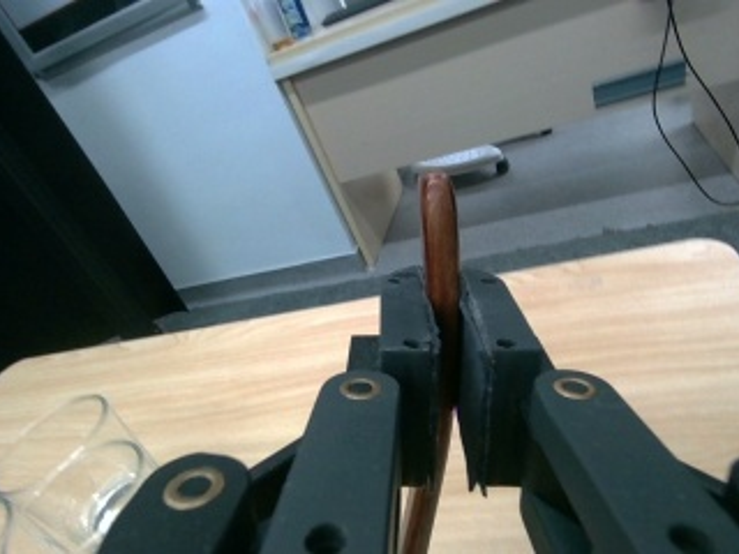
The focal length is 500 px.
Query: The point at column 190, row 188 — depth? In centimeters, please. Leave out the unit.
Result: 169.3
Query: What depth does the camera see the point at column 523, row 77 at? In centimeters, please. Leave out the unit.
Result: 126.0
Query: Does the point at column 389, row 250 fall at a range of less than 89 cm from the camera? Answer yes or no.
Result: no
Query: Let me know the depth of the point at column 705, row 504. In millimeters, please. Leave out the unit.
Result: 49
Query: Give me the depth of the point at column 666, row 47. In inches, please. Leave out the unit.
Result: 44.5
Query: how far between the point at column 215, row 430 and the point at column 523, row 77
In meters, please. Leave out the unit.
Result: 1.185
